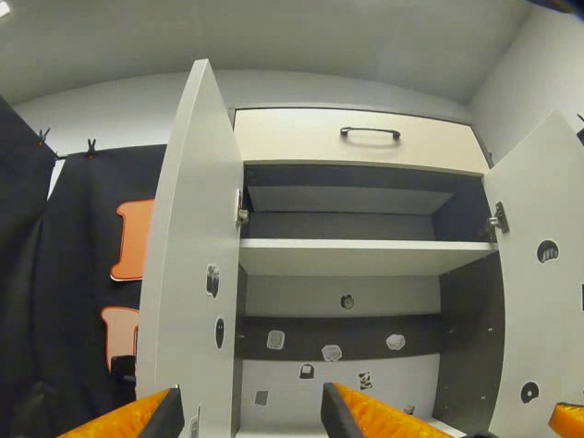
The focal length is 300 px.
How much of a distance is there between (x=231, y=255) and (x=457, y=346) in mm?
526

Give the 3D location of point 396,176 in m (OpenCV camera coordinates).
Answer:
(0.202, -0.095, 0.540)

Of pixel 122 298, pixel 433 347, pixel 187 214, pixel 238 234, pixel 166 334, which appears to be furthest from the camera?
pixel 122 298

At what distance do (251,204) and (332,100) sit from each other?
1.64m

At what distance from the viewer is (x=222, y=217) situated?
0.33 metres

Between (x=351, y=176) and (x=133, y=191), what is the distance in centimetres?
85.6

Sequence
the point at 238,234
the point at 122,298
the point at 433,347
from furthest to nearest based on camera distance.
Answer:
the point at 122,298 > the point at 433,347 > the point at 238,234

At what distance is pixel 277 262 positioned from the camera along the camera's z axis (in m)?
0.52

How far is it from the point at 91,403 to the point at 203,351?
1035mm

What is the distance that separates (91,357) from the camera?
0.76 meters

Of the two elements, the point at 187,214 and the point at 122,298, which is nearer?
the point at 187,214

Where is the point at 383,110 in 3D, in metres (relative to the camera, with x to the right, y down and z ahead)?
(0.205, -0.270, 0.585)

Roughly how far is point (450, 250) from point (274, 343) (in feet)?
1.34

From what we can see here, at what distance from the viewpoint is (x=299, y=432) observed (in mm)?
493

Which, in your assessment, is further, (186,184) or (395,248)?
(395,248)

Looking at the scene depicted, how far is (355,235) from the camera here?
0.68 m

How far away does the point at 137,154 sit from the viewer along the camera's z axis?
1.14 m

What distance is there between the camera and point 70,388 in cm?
68.8

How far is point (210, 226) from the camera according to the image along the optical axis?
28.1 centimetres

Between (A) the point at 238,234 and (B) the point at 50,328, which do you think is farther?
(B) the point at 50,328

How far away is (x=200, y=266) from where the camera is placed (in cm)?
24.0

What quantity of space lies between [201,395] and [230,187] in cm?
28.4

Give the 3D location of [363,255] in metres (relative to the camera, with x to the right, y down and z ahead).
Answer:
(0.118, 0.065, 0.467)
